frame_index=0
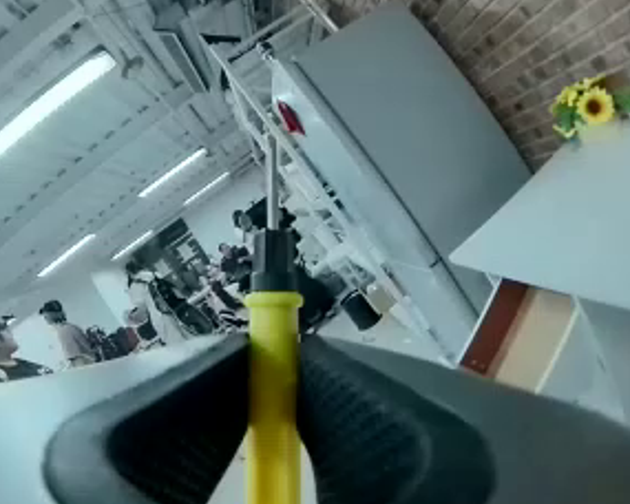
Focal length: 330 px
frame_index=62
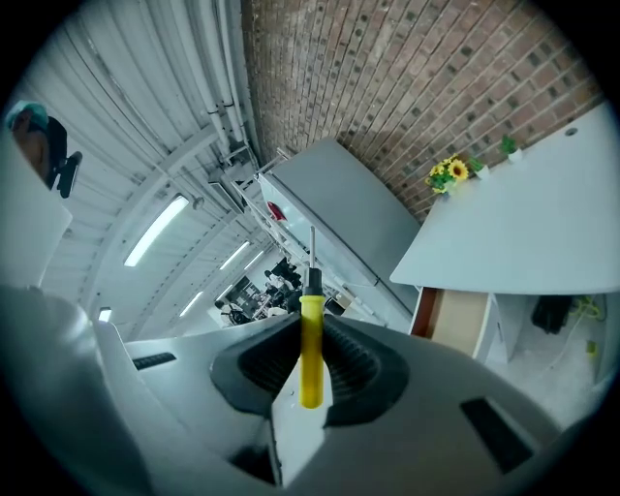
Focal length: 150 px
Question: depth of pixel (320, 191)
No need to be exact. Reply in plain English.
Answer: Looks like 0.7 meters.

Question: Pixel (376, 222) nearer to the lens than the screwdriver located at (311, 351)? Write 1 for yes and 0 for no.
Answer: 0

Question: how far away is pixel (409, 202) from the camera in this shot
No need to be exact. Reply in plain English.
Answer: 0.8 meters, roughly.

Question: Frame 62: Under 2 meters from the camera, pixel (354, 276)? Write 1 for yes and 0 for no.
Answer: 1

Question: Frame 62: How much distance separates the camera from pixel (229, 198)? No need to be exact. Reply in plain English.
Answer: Its depth is about 2.2 meters.

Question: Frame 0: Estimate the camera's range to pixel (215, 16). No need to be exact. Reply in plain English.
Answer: Estimated at 1.9 meters.

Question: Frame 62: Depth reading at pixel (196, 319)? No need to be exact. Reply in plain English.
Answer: Around 3.8 meters.

